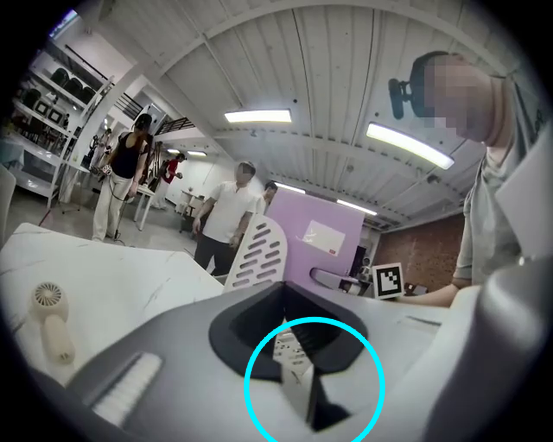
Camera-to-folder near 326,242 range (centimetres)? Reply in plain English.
The folder near 326,242 lies at roughly 29.0 cm from the camera.
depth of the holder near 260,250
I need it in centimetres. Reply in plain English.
Looking through the camera, the holder near 260,250 is about 27.8 cm away.
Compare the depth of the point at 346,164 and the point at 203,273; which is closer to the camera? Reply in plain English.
Between the point at 346,164 and the point at 203,273, the one that comes first in depth is the point at 203,273.
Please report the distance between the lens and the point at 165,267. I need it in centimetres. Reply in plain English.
The camera sees the point at 165,267 at a depth of 38.8 cm.
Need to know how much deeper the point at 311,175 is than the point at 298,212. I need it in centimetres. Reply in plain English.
Subtracting the depth of the point at 298,212 from that of the point at 311,175 gives 328.4 cm.
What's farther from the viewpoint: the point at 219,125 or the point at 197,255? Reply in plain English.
Of the two, the point at 219,125 and the point at 197,255, the farther is the point at 219,125.
